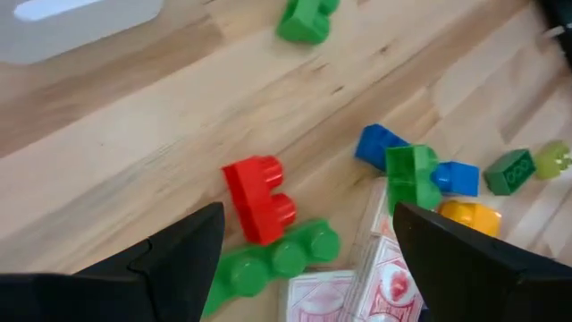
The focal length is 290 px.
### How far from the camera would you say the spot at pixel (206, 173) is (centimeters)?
22.8

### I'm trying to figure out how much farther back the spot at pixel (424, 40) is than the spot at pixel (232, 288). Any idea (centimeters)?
13.8

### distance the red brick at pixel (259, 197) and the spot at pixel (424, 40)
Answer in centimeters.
27.4

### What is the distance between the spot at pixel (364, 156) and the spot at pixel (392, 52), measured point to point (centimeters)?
12.7

